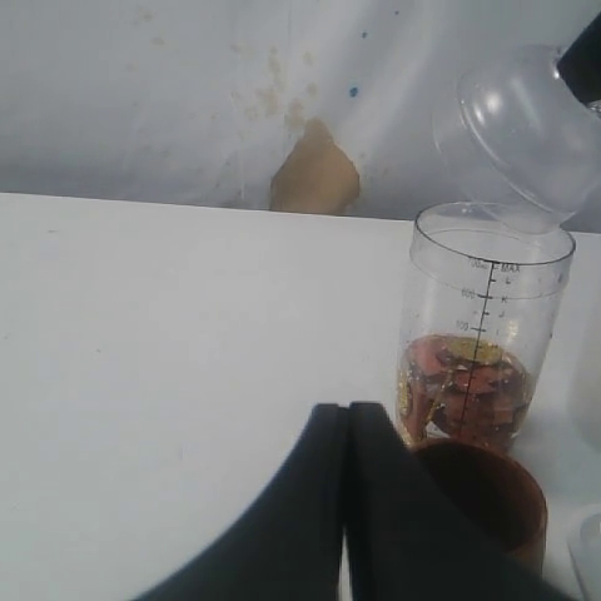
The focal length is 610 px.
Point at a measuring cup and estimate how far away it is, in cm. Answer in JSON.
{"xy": [485, 282], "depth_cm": 30.1}
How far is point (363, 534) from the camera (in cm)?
8.7
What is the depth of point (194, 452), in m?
0.378
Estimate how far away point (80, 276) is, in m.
0.563
